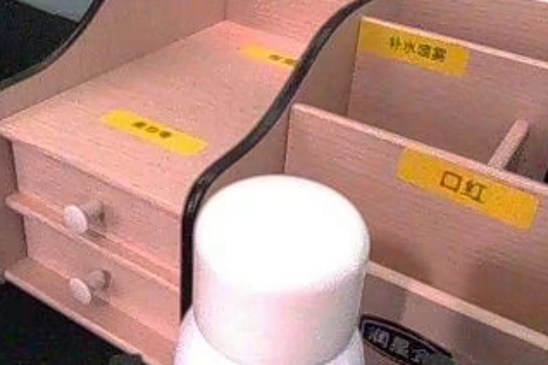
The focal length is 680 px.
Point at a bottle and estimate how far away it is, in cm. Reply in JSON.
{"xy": [271, 357], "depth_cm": 13.2}
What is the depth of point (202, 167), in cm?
26.8
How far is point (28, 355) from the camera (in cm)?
28.6
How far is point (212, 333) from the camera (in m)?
0.137
